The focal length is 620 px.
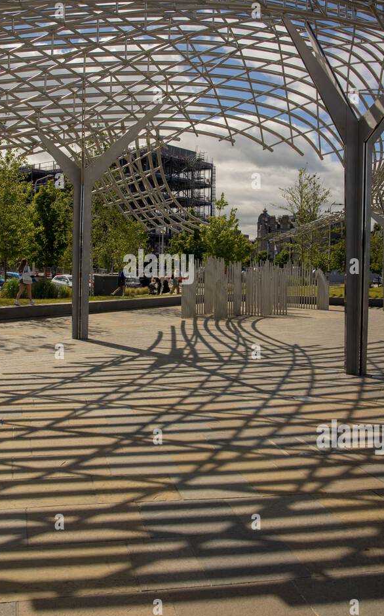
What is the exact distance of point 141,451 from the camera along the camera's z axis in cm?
722

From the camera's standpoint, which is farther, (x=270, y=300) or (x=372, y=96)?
(x=270, y=300)

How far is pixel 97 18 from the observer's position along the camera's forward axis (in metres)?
14.9

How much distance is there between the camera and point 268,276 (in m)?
28.9

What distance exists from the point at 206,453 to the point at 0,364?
694 cm

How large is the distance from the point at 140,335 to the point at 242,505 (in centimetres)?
1373

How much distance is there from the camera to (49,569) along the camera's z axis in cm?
441

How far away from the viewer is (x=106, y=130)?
2668 cm

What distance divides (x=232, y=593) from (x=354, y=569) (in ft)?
3.21

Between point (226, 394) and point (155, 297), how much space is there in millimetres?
22817

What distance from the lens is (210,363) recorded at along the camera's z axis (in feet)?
46.0

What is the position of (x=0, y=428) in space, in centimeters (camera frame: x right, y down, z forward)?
(-249, 157, 789)

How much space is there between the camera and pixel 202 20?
17.3 metres

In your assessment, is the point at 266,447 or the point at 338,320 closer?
the point at 266,447

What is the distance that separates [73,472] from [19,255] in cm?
2536

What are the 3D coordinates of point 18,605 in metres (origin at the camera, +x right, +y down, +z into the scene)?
(-1.11, 1.89, 3.90)

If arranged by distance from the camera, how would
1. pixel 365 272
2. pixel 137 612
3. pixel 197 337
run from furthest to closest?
pixel 197 337, pixel 365 272, pixel 137 612

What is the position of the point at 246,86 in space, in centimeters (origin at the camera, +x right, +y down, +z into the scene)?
(209, -860, 2393)

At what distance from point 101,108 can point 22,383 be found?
17110 mm

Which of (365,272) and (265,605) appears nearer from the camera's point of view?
(265,605)

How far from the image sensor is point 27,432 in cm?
777

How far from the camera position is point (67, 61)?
18738 millimetres

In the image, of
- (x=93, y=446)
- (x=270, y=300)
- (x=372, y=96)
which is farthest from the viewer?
(x=270, y=300)
